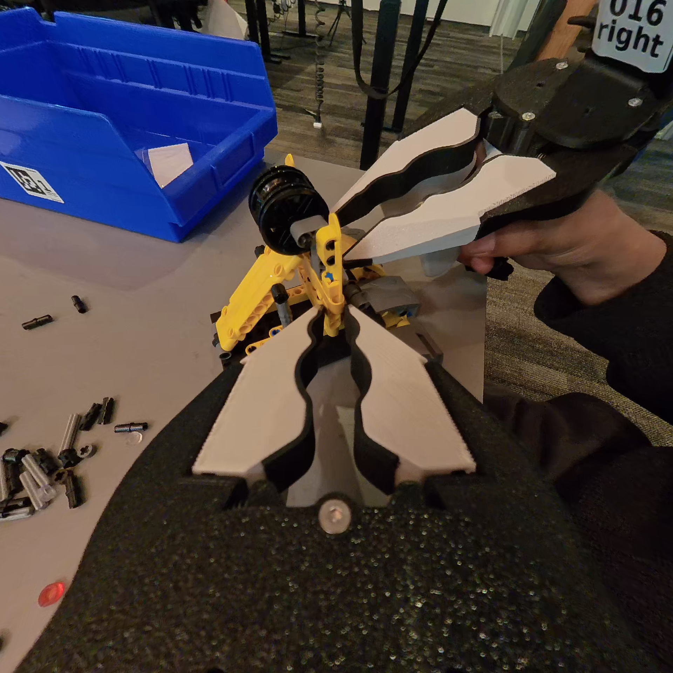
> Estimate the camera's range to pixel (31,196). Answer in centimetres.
26.5
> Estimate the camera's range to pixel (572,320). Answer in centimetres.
23.3
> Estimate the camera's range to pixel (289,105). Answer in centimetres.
238.2
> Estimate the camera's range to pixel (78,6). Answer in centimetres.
120.4
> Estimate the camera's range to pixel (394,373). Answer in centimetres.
9.1
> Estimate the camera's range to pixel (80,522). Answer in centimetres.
14.1
